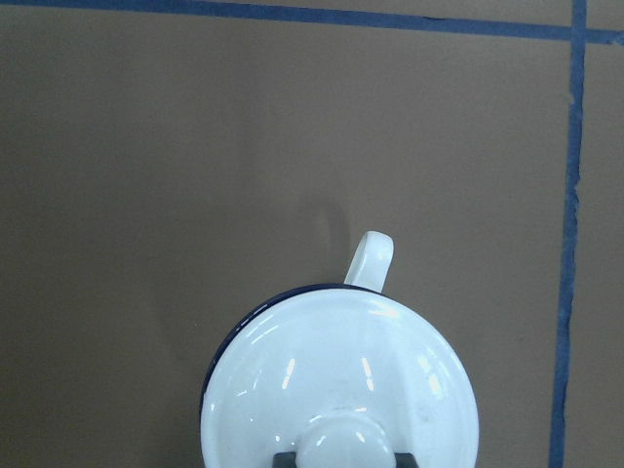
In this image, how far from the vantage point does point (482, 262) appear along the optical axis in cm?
29.6

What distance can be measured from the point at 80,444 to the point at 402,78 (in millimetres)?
317

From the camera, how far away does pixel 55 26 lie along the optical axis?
30.0 centimetres

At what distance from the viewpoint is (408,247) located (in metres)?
0.296

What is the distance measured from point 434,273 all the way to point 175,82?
0.211 m

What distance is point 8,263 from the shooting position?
0.294 metres

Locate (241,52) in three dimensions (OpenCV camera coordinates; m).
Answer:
(-0.047, -0.122, 0.300)

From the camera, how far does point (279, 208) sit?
0.297 metres

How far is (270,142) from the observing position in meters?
0.298

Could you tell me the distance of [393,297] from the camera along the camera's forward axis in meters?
0.295

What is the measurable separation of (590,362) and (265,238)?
22.7 centimetres

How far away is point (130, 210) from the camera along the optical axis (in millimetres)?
296

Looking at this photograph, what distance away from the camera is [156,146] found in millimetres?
298

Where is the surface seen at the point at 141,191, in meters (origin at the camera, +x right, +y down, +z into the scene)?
(-0.111, -0.029, 0.296)

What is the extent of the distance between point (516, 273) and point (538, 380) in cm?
7.1

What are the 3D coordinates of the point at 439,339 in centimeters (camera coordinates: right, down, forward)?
(5.0, 4.1, 17.8)

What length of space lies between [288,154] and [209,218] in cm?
6.7

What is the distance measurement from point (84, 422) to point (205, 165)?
184mm
